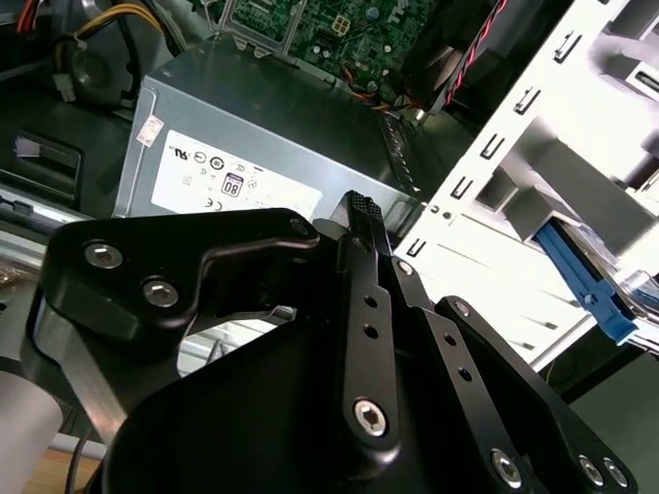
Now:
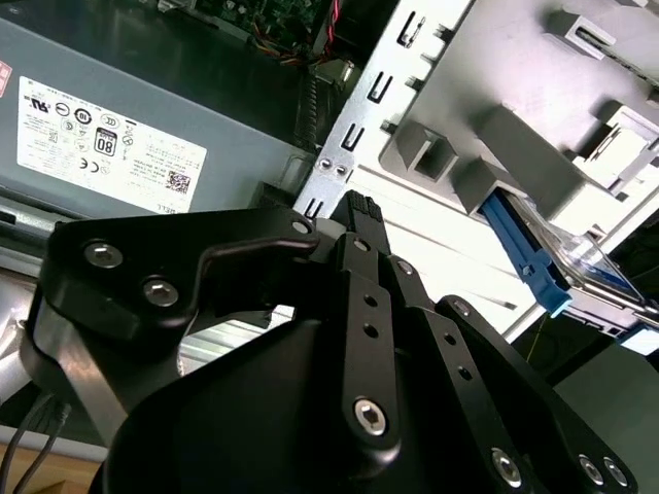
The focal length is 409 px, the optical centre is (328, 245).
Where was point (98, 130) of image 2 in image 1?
[228, 175]
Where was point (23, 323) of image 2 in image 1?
hidden
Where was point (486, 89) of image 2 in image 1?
[544, 125]
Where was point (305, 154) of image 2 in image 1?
[407, 198]
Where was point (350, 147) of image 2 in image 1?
[458, 196]
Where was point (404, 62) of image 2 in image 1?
[516, 126]
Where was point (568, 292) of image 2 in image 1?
[634, 322]
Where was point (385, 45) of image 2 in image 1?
[502, 112]
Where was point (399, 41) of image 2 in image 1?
[515, 110]
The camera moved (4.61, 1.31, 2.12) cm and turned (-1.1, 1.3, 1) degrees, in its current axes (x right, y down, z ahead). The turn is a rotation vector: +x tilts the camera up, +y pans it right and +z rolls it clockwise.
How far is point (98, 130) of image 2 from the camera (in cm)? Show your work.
Same point in image 1: (228, 175)
Lens distortion: small
Without the rotation = (228, 175) rotated by (1.1, -1.3, -1) degrees = (216, 168)
Disparity in x = 216 - 98 = 118 px
Pixels from centre = 216 - 328 = -112 px
Depth = (focal length · move right - pixels from centre · move ahead) / disparity = (409 · 4.61 - (-112) · 2.12) / 118 = (1885.49 - (-237.44)) / 118 = 2122.93 / 118 = 18.0 cm
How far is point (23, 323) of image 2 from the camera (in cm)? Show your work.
Same point in image 1: hidden, so can't triangulate
Depth ≈ 41.6 cm
